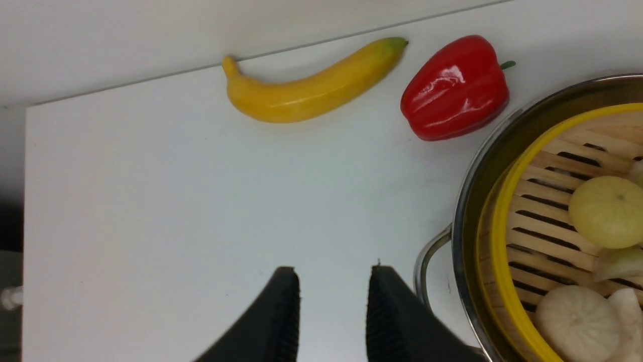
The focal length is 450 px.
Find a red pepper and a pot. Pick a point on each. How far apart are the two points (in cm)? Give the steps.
Red pepper: pixel (456, 93), depth ≈ 37.4 cm
Pot: pixel (610, 88), depth ≈ 34.9 cm
Gap across the image ≈ 11.1 cm
Depth gap = 37.4 - 34.9 = 2.5 cm
Straight-line distance = sqrt(gap across the image^2 + depth gap^2) = sqrt(11.1^2 + 2.5^2) = 11.4 cm
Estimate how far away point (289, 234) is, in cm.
42.7
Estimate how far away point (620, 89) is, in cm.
34.8
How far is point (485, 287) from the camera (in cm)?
33.4
